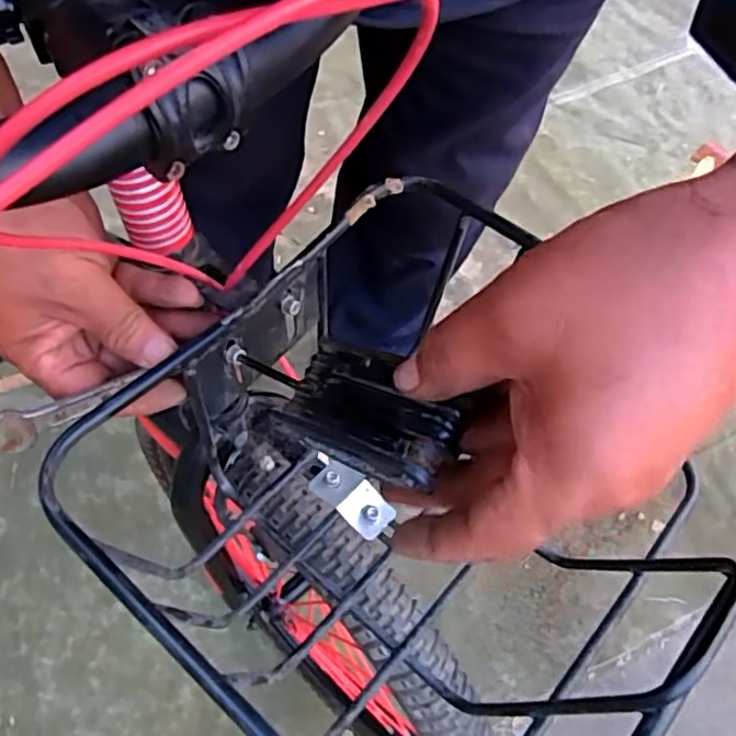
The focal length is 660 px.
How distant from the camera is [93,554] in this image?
24.5cm

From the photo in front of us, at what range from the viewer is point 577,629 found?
0.952 meters

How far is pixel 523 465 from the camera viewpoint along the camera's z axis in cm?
20.0

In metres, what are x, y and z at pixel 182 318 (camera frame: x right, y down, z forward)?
(-0.096, -0.024, 0.331)

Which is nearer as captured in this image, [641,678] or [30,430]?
[30,430]

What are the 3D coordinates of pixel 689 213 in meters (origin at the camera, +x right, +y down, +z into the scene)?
(0.078, -0.038, 0.181)

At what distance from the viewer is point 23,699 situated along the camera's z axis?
0.789 meters

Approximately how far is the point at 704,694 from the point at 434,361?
3.074 ft

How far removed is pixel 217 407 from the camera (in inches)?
13.36

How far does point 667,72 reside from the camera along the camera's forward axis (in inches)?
56.24

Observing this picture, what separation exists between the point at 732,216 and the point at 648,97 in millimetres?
1396

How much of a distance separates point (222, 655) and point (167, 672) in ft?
0.252

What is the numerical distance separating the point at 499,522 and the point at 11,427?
20.8 cm

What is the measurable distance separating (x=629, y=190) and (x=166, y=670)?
111.7cm

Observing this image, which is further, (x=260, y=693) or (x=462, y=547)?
(x=260, y=693)

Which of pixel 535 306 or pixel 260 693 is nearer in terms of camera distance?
pixel 535 306

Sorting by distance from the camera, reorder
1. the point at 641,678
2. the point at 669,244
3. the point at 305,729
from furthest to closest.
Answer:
the point at 641,678
the point at 305,729
the point at 669,244

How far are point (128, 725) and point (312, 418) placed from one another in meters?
0.752

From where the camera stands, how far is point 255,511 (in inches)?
14.85

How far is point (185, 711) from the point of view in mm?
821

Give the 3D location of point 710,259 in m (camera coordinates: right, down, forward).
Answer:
(0.080, -0.025, 0.173)

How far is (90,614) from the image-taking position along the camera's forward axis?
842 millimetres

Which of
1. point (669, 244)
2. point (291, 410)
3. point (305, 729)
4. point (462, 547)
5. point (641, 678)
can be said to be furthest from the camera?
point (641, 678)
